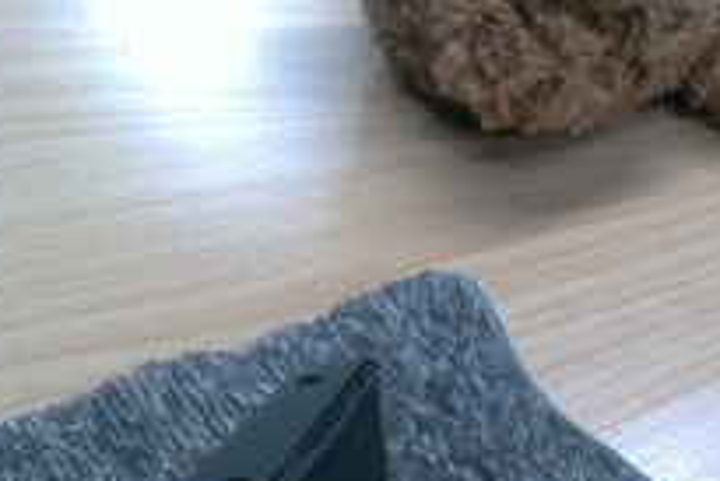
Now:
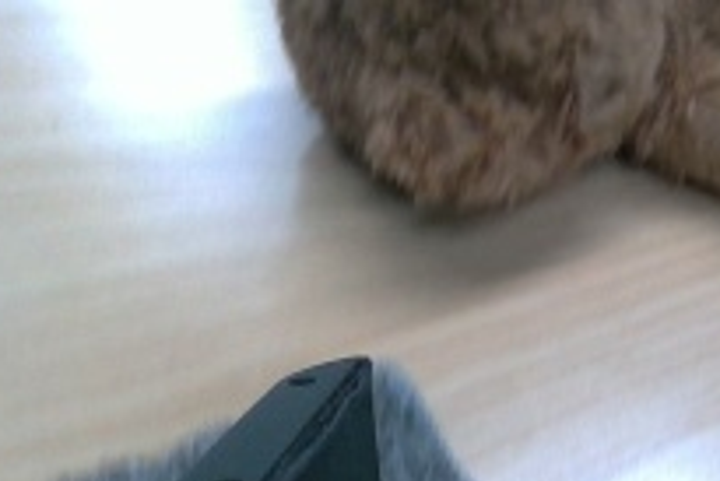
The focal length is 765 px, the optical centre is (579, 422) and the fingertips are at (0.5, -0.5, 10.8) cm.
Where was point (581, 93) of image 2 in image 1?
[648, 22]
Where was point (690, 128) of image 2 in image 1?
out of view
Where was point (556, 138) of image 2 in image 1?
[622, 68]
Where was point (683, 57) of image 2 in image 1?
out of view
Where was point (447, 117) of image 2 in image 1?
[519, 39]
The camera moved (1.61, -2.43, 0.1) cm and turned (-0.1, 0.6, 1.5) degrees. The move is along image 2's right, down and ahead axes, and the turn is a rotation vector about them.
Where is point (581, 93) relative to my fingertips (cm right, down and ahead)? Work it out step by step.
Same point in image 1: (648, 22)
Lens distortion: small
Without the rotation = (648, 22) rotated by (0.1, -0.6, -1.5) degrees = (629, 19)
Disparity in y = 19 - 93 = -74 px
Pixels from centre = 19 - 422 = -403 px
Depth = (focal length · move down - pixels from centre · move ahead) / disparity = (765 · (-2.43) - (-403) · 0.1) / (-74) = (-1858.95 - (-40.3)) / (-74) = -1818.65 / (-74) = 24.6 cm
Right of the camera = (x - centre x) · depth / focal length = (581 - 579) · 24.6 / 765 = 0.1 cm
Down from the camera = (y - centre y) · depth / focal length = (93 - 422) · 24.6 / 765 = -10.6 cm
From the fingertips = (right, down, depth) - fingertips = (0.1, -10.6, 24.6) - (0.5, -0.5, 10.8) = (-0.4, -10.1, 13.8) cm
If I closed now, would that point be between the fingertips? no
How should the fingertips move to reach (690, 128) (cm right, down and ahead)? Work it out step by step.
Same point in image 1: out of view, so can't triangulate
Depth by eye ≈ 29.9 cm
Right of the camera = (x - centre x) · depth / focal length = (690 - 579) · 29.9 / 765 = 4.3 cm
Down from the camera = (y - centre y) · depth / focal length = (128 - 422) · 29.9 / 765 = -11.5 cm
From the fingertips = (right, down, depth) - fingertips = (4.3, -11.5, 29.9) - (0.5, -0.5, 10.8) = (3.8, -11.0, 19.1) cm
If I closed now, would that point be between the fingertips? no
